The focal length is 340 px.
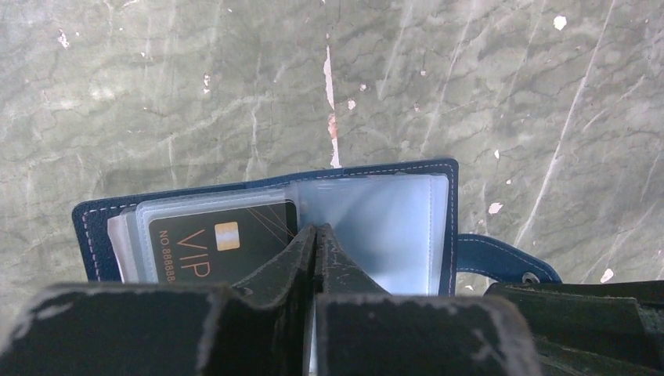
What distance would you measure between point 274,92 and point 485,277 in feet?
0.49

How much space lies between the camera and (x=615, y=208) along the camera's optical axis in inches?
7.92

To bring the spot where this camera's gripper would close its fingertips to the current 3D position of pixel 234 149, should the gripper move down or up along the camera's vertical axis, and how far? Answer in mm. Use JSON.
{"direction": "up", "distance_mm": 34}

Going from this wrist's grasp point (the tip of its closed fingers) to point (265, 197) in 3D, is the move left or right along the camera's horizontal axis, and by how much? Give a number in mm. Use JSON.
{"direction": "left", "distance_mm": 21}

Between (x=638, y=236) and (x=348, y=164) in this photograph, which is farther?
(x=638, y=236)

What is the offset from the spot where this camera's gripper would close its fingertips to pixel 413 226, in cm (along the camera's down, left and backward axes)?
(0.0, -4.5, -1.1)

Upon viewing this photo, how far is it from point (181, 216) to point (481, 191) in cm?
14.3

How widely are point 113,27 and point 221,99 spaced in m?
0.04

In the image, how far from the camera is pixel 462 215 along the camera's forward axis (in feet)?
0.57

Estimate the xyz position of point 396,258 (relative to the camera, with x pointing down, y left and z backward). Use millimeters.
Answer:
(33, -31, -162)

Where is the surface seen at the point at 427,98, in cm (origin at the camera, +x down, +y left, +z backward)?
(-4.2, -4.4, -15.3)

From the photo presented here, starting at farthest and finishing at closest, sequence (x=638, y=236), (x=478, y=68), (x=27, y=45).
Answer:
(x=638, y=236) > (x=478, y=68) > (x=27, y=45)

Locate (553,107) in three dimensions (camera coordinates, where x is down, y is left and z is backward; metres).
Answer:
(-0.042, -0.115, -0.172)

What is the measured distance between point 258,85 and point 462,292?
151mm

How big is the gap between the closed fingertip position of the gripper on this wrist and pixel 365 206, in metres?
0.02

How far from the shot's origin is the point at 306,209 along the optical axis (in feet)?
0.48

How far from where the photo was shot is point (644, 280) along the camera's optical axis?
22.4 cm

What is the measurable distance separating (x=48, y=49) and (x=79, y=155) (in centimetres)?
3.7

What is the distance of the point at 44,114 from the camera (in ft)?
0.39

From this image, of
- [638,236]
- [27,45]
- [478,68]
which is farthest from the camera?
[638,236]

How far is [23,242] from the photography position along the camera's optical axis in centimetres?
12.6

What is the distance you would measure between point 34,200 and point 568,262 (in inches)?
10.55

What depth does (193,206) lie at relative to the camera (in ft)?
0.43

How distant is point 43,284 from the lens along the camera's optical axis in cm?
13.2

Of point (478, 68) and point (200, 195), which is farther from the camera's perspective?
point (478, 68)

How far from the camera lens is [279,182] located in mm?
145
